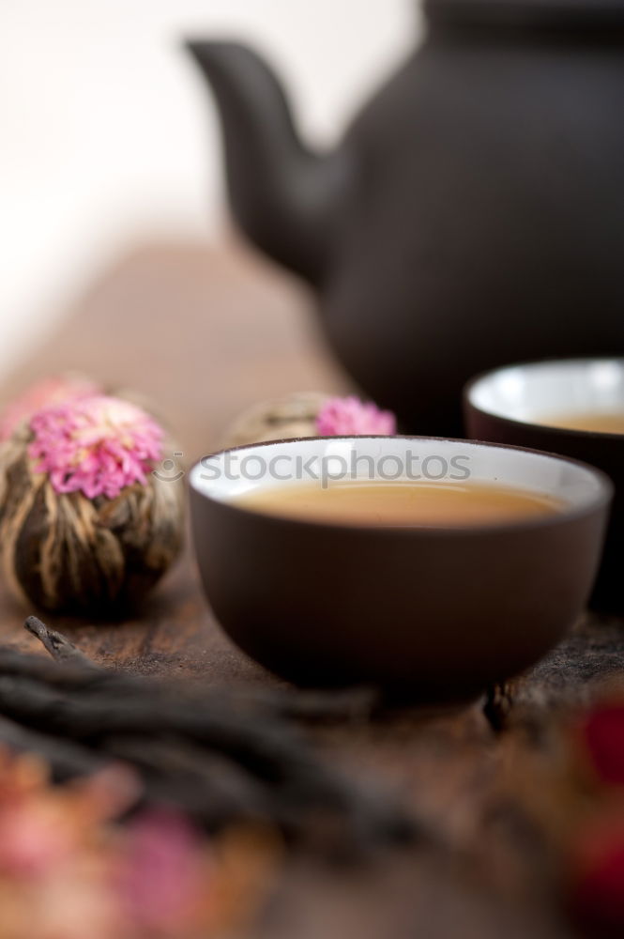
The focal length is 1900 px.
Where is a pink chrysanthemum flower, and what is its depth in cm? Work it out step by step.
Location: (95, 445)
Opposite edges: (30, 444), (161, 446)
Size in pixels = sqrt((161 - 30)^2 + (446 - 444)^2) = 131 px
Real size: about 2.6 cm
Distance from the camera = focal length * real size / size in pixels = 1900 * 2.6 / 131 = 37.7 cm
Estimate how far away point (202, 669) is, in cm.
34.8
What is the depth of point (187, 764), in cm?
29.3
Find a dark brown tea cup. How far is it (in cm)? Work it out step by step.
Location: (396, 573)
Opposite edges: (199, 561), (593, 573)
Size in pixels = sqrt((593 - 199)^2 + (573 - 561)^2) = 394 px
Real size: about 6.4 cm
Distance from the camera = focal length * real size / size in pixels = 1900 * 6.4 / 394 = 30.9 cm
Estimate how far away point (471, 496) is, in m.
0.342
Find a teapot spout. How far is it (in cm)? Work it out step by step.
Location: (271, 161)
Opposite edges: (220, 43), (322, 278)
Size in pixels = sqrt((322 - 220)^2 + (278 - 43)^2) = 256 px
Real size: about 6.4 cm
Distance from the camera = focal length * real size / size in pixels = 1900 * 6.4 / 256 = 47.5 cm
